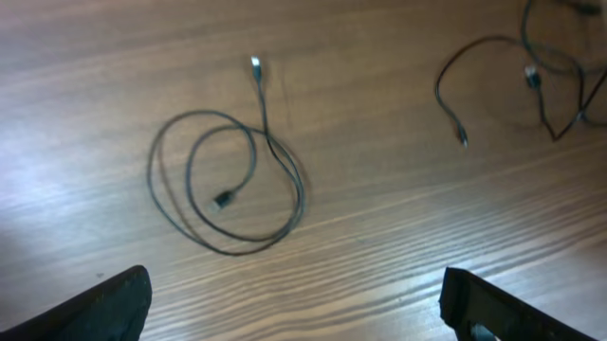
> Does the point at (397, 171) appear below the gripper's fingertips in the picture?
no
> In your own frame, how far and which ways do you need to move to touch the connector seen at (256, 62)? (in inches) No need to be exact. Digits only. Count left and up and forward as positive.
2, 1, 13
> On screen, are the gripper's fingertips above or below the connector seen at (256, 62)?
below
